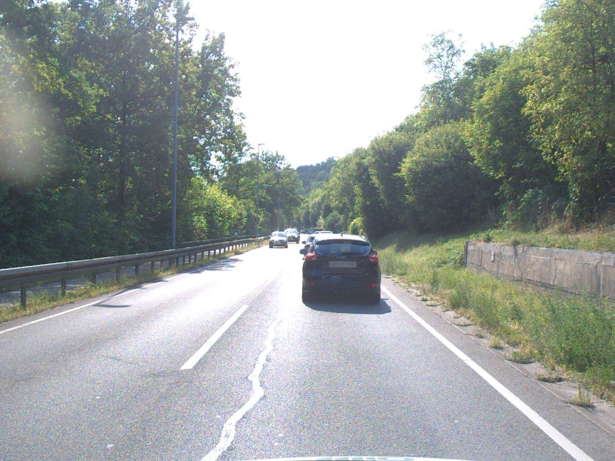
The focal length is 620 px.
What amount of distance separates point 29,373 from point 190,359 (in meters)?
1.72

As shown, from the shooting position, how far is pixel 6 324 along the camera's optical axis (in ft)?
34.6

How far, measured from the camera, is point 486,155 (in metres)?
23.7

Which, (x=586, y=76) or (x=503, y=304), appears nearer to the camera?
(x=503, y=304)

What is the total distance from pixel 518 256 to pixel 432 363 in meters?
8.61

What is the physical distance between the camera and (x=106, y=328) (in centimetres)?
967

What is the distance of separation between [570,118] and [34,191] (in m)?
16.4

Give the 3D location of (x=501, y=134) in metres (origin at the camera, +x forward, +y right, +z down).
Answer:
(23.64, 7.50, -3.54)

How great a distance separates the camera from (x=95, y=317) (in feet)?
36.8

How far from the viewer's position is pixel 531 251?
1407 centimetres

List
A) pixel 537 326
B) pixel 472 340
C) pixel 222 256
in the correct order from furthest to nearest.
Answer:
pixel 222 256, pixel 472 340, pixel 537 326

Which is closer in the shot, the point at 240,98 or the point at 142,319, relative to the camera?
the point at 142,319

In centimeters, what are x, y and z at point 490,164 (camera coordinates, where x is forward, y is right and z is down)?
(2414, 719, -248)

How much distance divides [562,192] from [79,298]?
14658 millimetres

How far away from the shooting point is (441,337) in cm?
919

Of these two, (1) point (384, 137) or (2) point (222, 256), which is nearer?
(2) point (222, 256)

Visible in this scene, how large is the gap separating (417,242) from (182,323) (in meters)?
25.3

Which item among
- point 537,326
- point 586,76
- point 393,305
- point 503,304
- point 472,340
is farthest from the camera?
point 586,76

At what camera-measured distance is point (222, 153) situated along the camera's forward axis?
43.4m

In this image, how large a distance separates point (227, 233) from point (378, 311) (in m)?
48.8

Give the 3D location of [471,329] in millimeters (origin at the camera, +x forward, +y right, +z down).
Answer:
(10214, 2720, 1559)

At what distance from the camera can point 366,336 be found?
9186 mm

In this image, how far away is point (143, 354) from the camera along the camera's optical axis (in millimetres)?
7816
